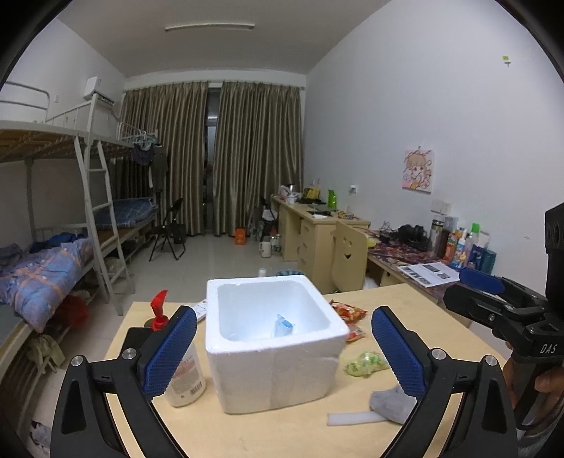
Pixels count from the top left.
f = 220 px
[request] Between the point at 300,335 and the point at 236,136, which is nearer the lens?
[reply] Looking at the point at 236,136 and the point at 300,335, the camera sits closer to the point at 300,335.
[request] Which is at less depth: the point at 306,124 or the point at 100,195?
[reply] The nearer to the camera, of the point at 306,124 and the point at 100,195, is the point at 100,195.
[request] How far is the point at 303,68 from where the picture was taken? (in m)
[reply] Looking through the camera, the point at 303,68 is about 2.83 m away.
[request] Compute the depth of the point at 139,104 in camera coordinates. (in m)
[reply] The depth of the point at 139,104 is 2.50 m.
